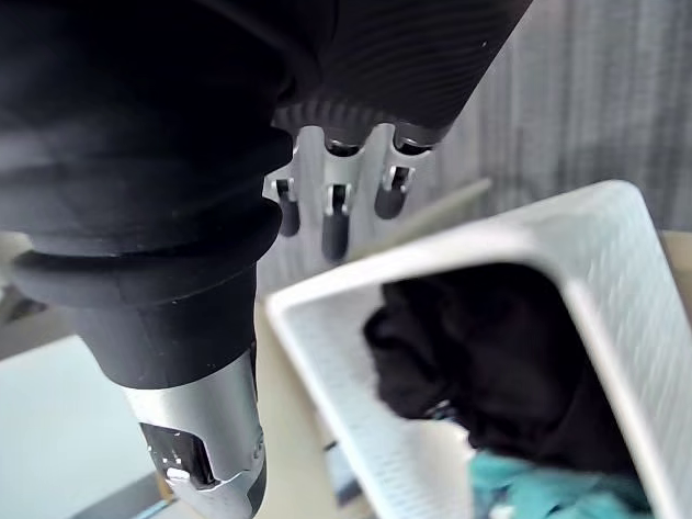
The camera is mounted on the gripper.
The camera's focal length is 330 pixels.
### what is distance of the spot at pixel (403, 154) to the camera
around 0.139 m

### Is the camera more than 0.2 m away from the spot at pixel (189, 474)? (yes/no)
no

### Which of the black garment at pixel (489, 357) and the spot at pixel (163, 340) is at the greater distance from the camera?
the black garment at pixel (489, 357)

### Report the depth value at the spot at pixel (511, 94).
around 0.556 m

